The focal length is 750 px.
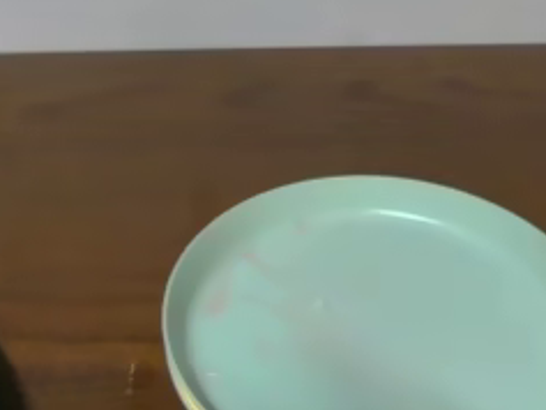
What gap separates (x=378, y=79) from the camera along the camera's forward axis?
0.567 meters

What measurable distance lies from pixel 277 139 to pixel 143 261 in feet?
0.465

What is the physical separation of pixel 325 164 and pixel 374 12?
0.191 m

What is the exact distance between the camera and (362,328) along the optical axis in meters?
0.344

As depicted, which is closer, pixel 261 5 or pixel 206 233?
pixel 206 233

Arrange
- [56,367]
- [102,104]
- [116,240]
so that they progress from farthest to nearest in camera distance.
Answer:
[102,104]
[116,240]
[56,367]

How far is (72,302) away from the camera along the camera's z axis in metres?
0.364

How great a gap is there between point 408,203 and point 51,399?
20.0cm

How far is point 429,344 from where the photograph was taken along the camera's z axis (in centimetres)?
33.5

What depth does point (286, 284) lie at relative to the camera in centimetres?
36.5

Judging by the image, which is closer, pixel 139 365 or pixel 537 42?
pixel 139 365

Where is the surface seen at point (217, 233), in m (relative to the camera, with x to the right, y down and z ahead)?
(-0.026, 0.013, 0.363)

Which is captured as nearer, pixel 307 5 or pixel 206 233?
pixel 206 233

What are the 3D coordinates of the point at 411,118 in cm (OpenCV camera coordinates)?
(9.7, -6.0, 51.5)

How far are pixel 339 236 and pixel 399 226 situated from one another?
0.033m

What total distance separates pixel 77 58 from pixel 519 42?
0.367 metres

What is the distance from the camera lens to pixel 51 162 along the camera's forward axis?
469mm

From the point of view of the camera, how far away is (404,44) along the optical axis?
0.616m

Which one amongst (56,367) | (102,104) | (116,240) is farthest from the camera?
(102,104)

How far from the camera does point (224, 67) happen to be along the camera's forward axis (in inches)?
22.90

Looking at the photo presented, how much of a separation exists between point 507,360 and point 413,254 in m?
0.076

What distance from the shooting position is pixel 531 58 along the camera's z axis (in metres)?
0.596

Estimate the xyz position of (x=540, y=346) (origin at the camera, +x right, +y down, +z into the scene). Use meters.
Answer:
(0.118, 0.062, 0.329)
